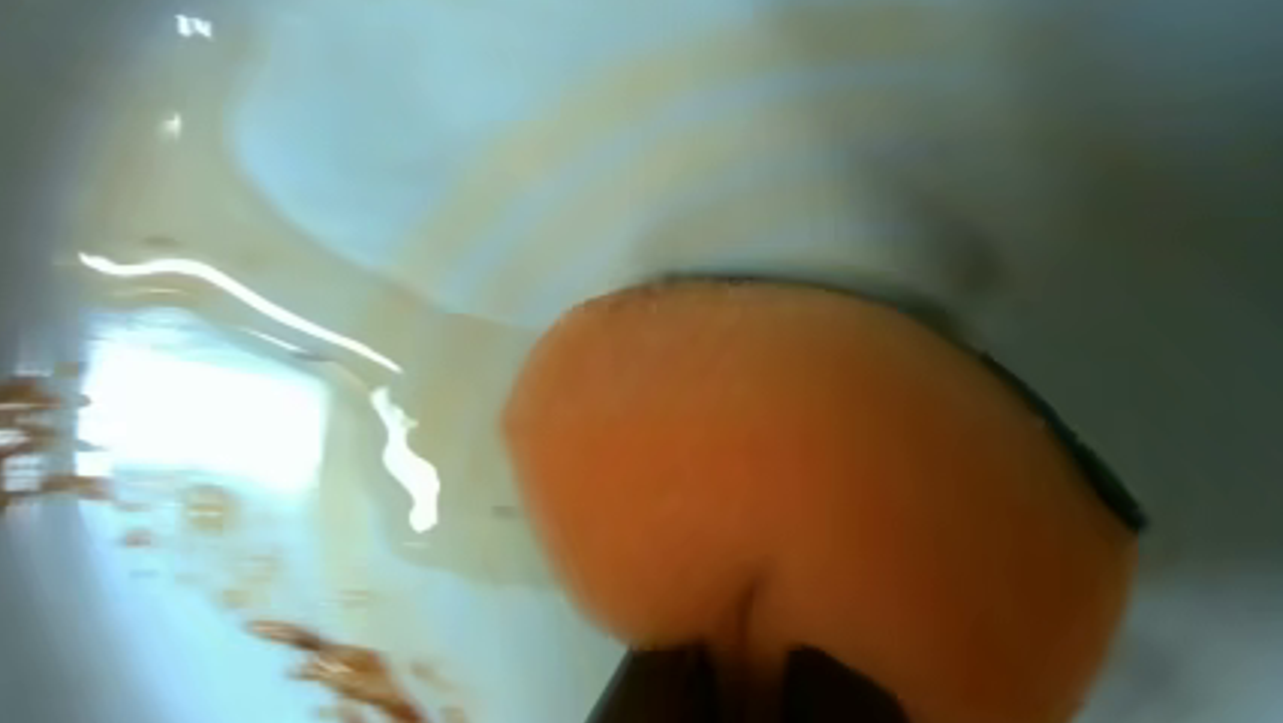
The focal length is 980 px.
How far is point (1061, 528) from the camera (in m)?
0.10
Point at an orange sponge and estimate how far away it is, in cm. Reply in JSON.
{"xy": [802, 486], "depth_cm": 8.8}
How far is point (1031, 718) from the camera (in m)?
0.10
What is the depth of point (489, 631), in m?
0.11
